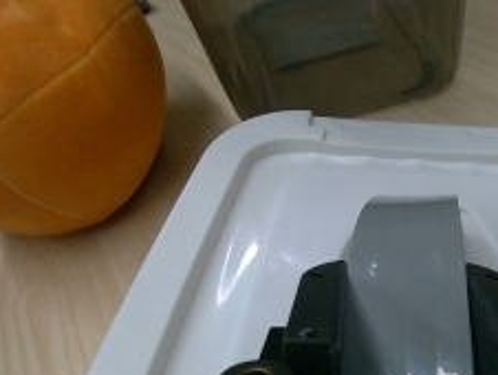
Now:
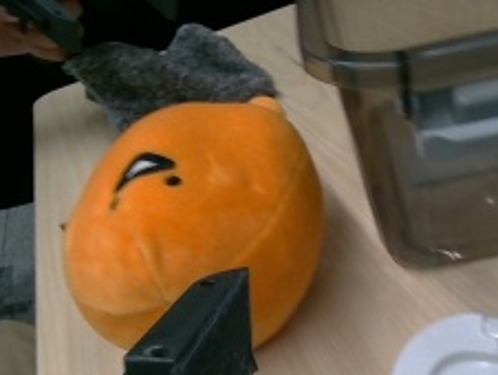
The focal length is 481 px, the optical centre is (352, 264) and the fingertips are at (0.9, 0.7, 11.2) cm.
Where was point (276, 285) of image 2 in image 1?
[98, 127]
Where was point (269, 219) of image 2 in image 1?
[80, 58]
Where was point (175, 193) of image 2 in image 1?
out of view
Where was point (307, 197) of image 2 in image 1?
[130, 47]
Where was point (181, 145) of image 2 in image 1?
out of view
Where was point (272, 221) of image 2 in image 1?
[82, 61]
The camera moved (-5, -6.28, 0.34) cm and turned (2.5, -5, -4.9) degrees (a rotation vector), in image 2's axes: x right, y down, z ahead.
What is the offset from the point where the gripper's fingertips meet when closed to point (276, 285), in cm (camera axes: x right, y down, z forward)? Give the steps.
In image 1: (98, 127)
Lens distortion: small
With the camera's turn undone = (98, 127) rotated by (-2.5, 5, 4.9) degrees = (163, 136)
Shift in y = 136 - 285 = -149 px
Pixels from centre = 136 - 264 = -128 px
Depth = (focal length * move down - pixels from centre * move ahead) / shift = (481 * (-6.28) - (-128) * 0.34) / (-149) = (-3020.68 - (-43.52)) / (-149) = -2977.16 / (-149) = 20.0 cm
Right of the camera = (x - centre x) * depth / focal length = (276 - 352) * 20.0 / 481 = -3.2 cm
Down from the camera = (y - centre y) * depth / focal length = (285 - 264) * 20.0 / 481 = 0.9 cm
From the fingertips = (right, down, depth) - fingertips = (-3.2, 0.9, 20.0) - (0.9, 0.7, 11.2) = (-4.1, 0.2, 8.8) cm
If I closed now, would that point be between the fingertips? no
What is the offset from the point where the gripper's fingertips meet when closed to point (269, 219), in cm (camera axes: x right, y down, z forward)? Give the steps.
In image 1: (80, 58)
Lens distortion: small
With the camera's turn undone = (80, 58) rotated by (-2.5, 5, 4.9) degrees = (153, 71)
Shift in y = 71 - 219 = -148 px
Pixels from centre = 71 - 264 = -193 px
Depth = (focal length * move down - pixels from centre * move ahead) / shift = (481 * (-6.28) - (-193) * 0.34) / (-148) = (-3020.68 - (-65.62)) / (-148) = -2955.06 / (-148) = 20.0 cm
Right of the camera = (x - centre x) * depth / focal length = (269 - 352) * 20.0 / 481 = -3.5 cm
Down from the camera = (y - centre y) * depth / focal length = (219 - 264) * 20.0 / 481 = -1.9 cm
From the fingertips = (right, down, depth) - fingertips = (-3.5, -1.9, 20.0) - (0.9, 0.7, 11.2) = (-4.4, -2.6, 8.8) cm
If I closed now, would that point be between the fingertips? no
